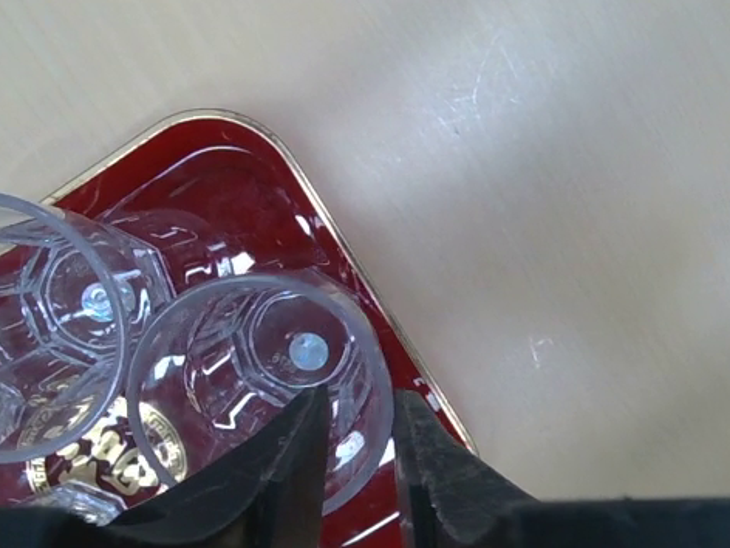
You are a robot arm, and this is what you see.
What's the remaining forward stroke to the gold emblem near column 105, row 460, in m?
0.019 metres.

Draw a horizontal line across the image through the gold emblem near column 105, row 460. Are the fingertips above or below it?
Above.

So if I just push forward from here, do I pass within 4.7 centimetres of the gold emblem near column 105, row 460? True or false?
False.

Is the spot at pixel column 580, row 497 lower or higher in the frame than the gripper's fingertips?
Lower.

